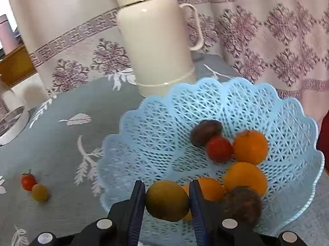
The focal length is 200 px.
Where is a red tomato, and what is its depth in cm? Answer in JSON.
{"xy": [219, 148], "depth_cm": 20.2}
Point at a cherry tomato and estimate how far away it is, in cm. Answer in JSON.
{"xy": [28, 181], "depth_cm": 25.6}
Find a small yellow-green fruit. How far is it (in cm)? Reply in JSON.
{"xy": [40, 192], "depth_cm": 23.2}
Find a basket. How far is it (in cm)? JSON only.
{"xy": [156, 122], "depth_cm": 25.9}
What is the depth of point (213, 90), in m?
0.26
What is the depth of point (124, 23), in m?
0.30
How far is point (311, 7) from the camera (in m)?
0.47
